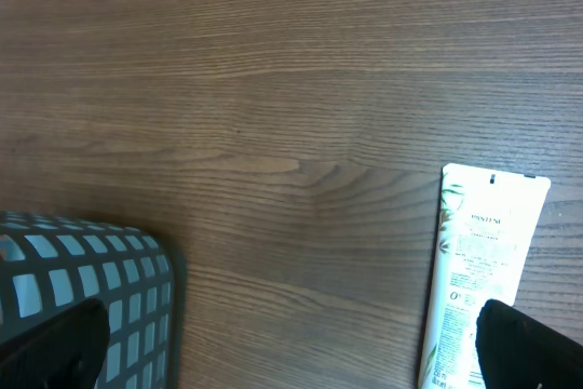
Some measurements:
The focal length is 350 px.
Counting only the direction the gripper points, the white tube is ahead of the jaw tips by 179 mm.
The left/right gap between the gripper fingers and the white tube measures 166 mm to the right.
